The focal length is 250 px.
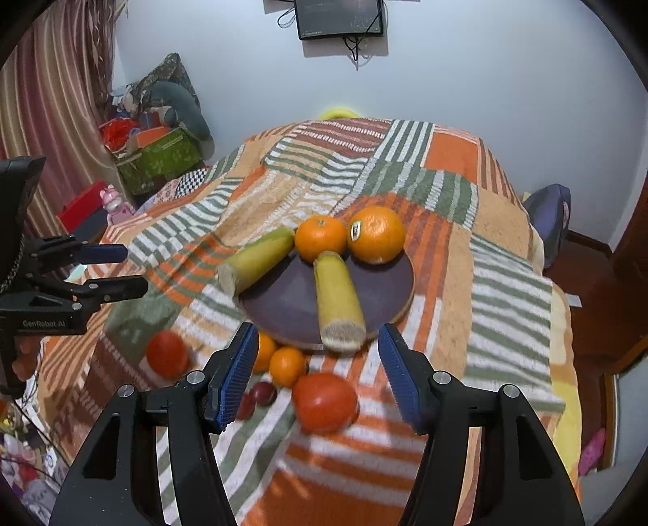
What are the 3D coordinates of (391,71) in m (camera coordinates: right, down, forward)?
(0.350, -0.921, 0.866)

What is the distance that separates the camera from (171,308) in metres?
0.28

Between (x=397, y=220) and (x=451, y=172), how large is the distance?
0.24 m

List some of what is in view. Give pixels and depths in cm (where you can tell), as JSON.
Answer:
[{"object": "dark round plate", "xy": [291, 299], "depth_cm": 26.6}, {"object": "screen", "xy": [339, 18]}]

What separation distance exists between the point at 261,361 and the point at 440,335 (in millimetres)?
161

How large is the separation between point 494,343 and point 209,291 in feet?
1.05

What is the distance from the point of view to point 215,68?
3.368 ft

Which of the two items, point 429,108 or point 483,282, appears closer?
point 483,282

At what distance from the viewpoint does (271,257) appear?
0.27m

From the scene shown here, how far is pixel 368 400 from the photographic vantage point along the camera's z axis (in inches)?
7.15

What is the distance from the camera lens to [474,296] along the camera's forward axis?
23.4 cm

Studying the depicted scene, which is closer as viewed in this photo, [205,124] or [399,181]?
[399,181]

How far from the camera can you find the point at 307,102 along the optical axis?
110.6 cm

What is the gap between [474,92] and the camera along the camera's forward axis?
2.561ft

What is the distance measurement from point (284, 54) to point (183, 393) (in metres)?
1.42

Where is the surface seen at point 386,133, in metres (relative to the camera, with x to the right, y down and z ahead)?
(0.162, -0.311, 0.501)

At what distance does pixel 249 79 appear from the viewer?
105.9 cm

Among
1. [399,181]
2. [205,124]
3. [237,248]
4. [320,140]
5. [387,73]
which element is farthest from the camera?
[205,124]
